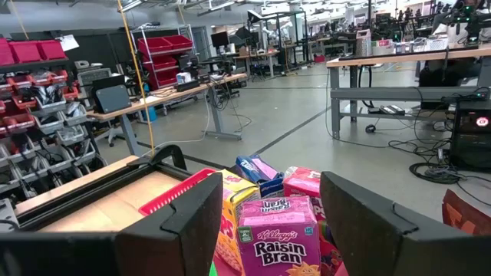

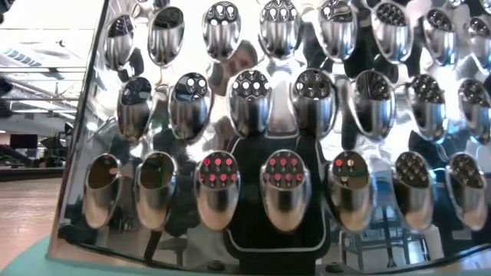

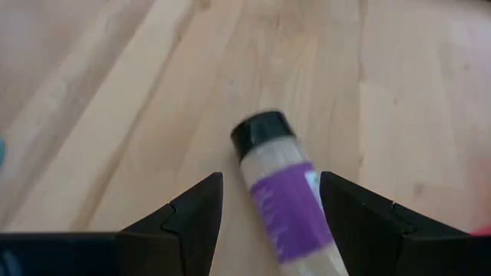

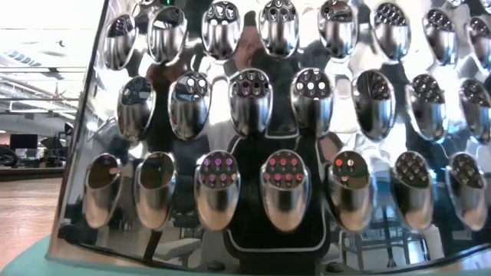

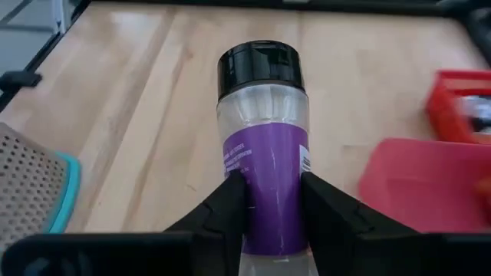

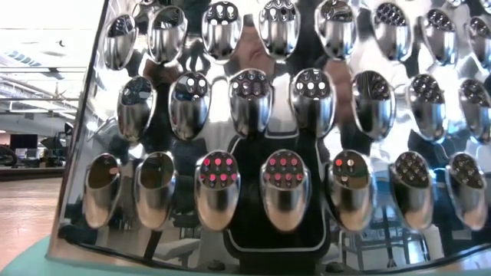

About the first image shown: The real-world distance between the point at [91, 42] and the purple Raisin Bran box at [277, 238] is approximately 4.80 m.
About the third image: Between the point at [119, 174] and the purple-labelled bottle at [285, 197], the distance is 0.12 m.
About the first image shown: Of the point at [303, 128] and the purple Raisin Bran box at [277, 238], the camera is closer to the purple Raisin Bran box at [277, 238].
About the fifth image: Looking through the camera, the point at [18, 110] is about 0.35 m away.
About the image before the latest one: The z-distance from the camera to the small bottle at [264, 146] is 0.10 m.
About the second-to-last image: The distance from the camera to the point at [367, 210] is 0.07 m.
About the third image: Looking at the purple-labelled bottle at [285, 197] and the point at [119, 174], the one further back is the point at [119, 174].
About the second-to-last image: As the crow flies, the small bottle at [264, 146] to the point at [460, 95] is 0.35 m.
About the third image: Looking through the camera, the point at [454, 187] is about 0.21 m away.
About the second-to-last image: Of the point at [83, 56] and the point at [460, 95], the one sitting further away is the point at [83, 56].
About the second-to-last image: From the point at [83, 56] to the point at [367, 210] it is 0.49 m.
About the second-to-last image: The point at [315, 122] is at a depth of 0.34 m.
